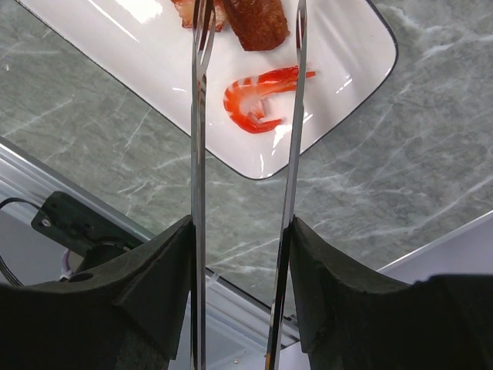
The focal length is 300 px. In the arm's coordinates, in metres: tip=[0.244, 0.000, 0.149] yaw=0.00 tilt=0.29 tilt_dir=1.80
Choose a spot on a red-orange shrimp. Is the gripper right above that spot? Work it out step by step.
Red-orange shrimp: pixel (245, 94)
Going straight down, the gripper lands at: (257, 123)
Error right in the image: about -0.009 m
Error up in the image: about 0.025 m
Image right, in the arm's axes = (cos(yaw), sin(yaw)) = (cos(0.00), sin(0.00)) = (1.000, 0.000)
Image up, in the arm's axes = (-sin(yaw), cos(yaw)) = (0.000, 1.000)
Move = error right * image right + error up * image up = -0.009 * (1.000, 0.000) + 0.025 * (0.000, 1.000) = (-0.009, 0.025) m
Goal = tip + move = (0.244, 0.000) + (-0.009, 0.025) = (0.235, 0.025) m
Length of the move = sqrt((-0.009)^2 + 0.025^2) = 0.027 m
Lined up (within 0.02 m)? 0.027 >= 0.02, so no
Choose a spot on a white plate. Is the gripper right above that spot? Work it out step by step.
White plate: pixel (135, 38)
Going straight down, the gripper lands at: (257, 123)
Error right in the image: about -0.090 m
Error up in the image: about 0.064 m
Image right, in the arm's axes = (cos(yaw), sin(yaw)) = (cos(0.00), sin(0.00)) = (1.000, 0.000)
Image up, in the arm's axes = (-sin(yaw), cos(yaw)) = (0.000, 1.000)
Move = error right * image right + error up * image up = -0.090 * (1.000, 0.000) + 0.064 * (0.000, 1.000) = (-0.090, 0.064) m
Goal = tip + move = (0.244, 0.000) + (-0.090, 0.064) = (0.154, 0.064) m
Length of the move = sqrt((-0.090)^2 + 0.064^2) = 0.110 m
Lined up (within 0.02 m)? 0.110 >= 0.02, so no
